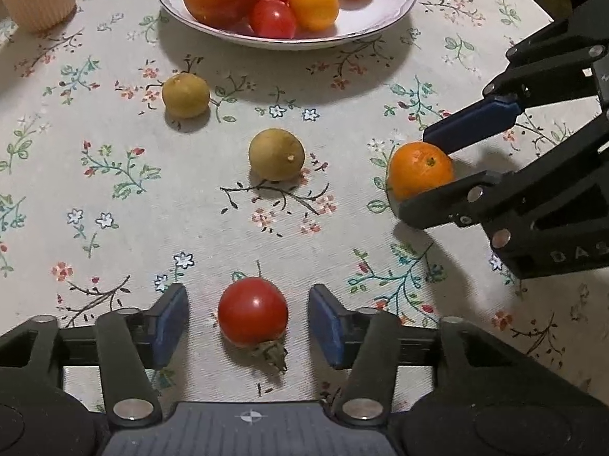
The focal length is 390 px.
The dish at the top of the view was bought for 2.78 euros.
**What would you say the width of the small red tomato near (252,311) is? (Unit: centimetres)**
My estimate is 2.8 centimetres.

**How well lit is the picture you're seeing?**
The scene is lit well enough to see the objects clearly, with soft shadows on the cloth.

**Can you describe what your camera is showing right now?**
I see a table covered with a pale floral cloth, with a small red tomato between my gripper's fingers and two small round yellowish-brown items further back. Another dark gripper at the right is holding a small orange fruit or tomato. At the top is part of a pale dish with red and orange round produce in it.

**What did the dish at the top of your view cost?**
2.78 euros

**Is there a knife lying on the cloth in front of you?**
No, there is no knife in view.

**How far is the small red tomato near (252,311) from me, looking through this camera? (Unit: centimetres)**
About 14.4 centimetres from the camera.

